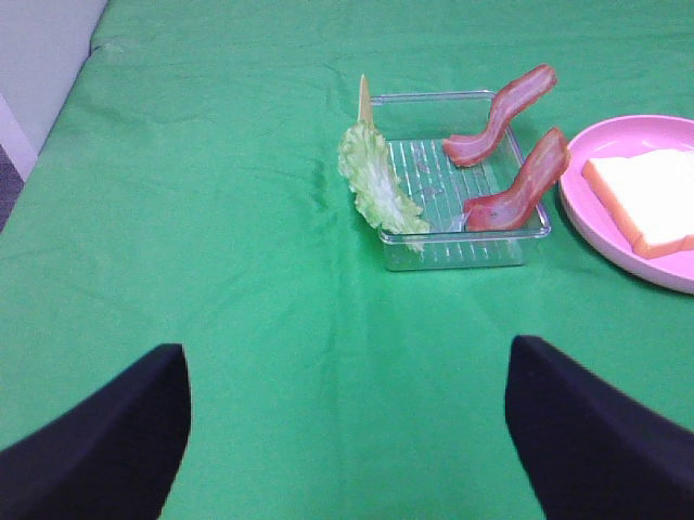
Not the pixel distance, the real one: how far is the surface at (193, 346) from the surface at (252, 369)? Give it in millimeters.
51mm.

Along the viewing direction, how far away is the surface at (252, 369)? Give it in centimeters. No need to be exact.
39cm.

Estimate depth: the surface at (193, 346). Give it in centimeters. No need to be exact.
41cm.

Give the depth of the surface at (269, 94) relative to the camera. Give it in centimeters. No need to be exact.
62cm.

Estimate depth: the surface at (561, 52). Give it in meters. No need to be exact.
0.68m.

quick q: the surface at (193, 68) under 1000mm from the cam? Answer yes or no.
Yes.

